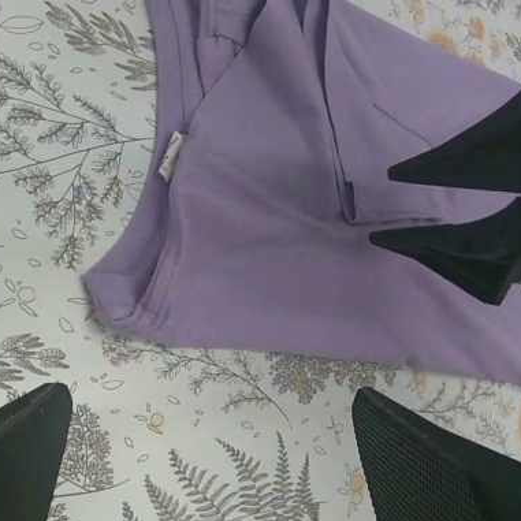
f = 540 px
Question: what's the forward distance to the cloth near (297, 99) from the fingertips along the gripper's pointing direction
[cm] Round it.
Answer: 25

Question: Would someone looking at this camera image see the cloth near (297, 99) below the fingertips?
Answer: no

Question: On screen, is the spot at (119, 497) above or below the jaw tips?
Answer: below

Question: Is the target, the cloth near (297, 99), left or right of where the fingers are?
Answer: right

